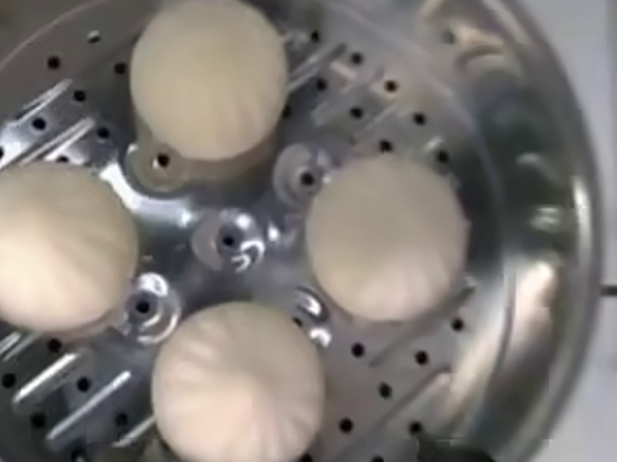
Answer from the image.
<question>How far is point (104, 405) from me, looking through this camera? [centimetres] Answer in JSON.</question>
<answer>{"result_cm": 29.5}</answer>
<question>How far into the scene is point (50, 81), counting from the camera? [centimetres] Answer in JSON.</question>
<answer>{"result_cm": 33.5}</answer>
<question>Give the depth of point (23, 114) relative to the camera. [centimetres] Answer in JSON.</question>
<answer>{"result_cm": 32.7}</answer>
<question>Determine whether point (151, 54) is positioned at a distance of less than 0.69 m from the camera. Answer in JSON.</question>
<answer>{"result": true}</answer>
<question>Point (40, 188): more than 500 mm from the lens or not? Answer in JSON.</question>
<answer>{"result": false}</answer>
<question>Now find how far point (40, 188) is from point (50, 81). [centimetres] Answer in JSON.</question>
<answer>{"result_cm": 8.6}</answer>
